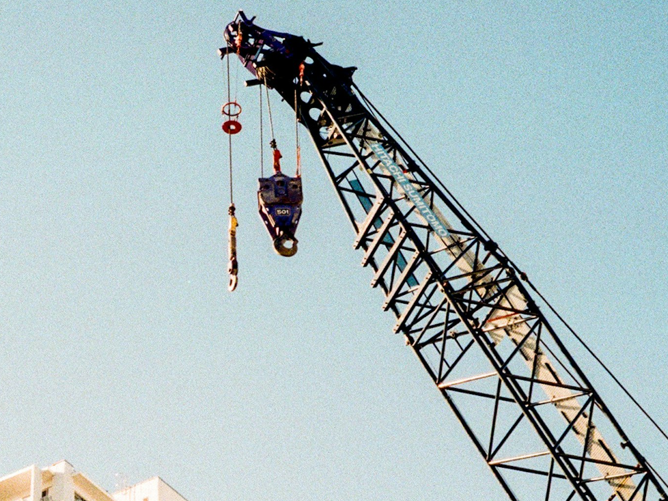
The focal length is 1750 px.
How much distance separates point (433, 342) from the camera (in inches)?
2174

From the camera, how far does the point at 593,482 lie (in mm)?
52048

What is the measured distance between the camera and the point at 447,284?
182ft

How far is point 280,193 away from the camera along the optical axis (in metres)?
55.0

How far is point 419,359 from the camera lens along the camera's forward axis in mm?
54996

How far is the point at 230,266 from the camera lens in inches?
2284

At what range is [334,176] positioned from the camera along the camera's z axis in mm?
58525

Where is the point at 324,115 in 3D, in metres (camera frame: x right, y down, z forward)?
(-0.32, -4.53, 58.89)

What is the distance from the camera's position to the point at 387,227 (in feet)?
186

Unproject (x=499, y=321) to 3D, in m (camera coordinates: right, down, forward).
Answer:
(5.11, 2.21, 54.79)

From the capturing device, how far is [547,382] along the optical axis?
53697 mm
